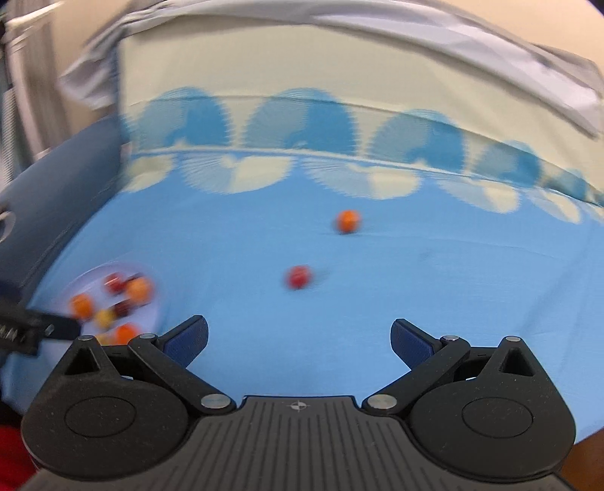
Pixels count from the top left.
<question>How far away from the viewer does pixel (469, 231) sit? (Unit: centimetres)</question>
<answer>46.4cm or so.</answer>
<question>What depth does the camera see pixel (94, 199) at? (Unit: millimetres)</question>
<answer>Close to 490mm.</answer>
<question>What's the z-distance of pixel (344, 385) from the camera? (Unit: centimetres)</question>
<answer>I'd estimate 27.2cm.</answer>
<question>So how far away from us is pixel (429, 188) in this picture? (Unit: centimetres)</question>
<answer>56.7cm.</answer>
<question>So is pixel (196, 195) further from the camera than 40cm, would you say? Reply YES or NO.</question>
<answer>YES</answer>
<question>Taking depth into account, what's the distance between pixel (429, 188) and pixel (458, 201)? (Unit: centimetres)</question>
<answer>I get 7.2cm.</answer>
